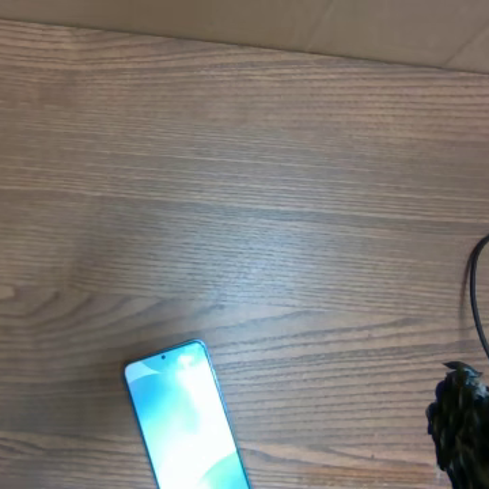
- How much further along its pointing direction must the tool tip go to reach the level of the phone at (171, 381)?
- 8.8 in.
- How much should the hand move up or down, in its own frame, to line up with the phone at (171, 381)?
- Down: 8.0 in.
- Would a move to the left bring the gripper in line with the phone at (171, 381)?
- Yep.
